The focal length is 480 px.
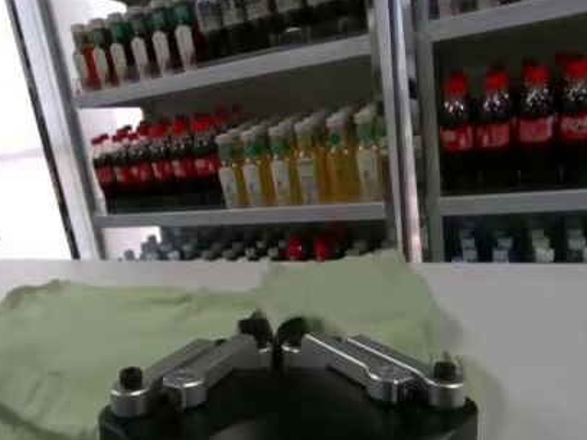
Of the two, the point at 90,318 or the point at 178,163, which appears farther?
the point at 178,163

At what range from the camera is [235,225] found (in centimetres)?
150.0

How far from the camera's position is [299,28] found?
110.0cm

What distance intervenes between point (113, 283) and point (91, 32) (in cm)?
95.0

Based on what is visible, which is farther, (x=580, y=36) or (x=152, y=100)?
(x=152, y=100)

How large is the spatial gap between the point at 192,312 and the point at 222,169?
762 mm

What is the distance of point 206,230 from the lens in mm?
1518

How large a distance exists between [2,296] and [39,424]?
394mm

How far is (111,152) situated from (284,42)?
59.0cm

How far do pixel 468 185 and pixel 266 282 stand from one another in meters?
0.658

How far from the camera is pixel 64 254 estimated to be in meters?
2.453

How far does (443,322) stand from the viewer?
16.83 inches

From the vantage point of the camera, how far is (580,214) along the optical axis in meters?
1.116

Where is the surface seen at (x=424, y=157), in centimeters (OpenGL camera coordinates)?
(26.6, 12.7, -100.0)

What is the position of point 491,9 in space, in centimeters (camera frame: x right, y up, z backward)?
(36.7, 39.3, -91.7)

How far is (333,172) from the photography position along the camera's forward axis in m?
1.120

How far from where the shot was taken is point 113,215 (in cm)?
137.7

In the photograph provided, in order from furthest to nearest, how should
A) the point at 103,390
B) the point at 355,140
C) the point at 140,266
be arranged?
the point at 355,140, the point at 140,266, the point at 103,390

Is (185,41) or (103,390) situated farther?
(185,41)

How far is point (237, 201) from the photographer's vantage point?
4.025ft

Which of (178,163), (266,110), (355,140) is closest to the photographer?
(355,140)

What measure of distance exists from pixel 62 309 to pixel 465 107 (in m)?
0.821

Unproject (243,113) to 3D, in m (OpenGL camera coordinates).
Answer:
(-0.161, 0.334, -1.492)
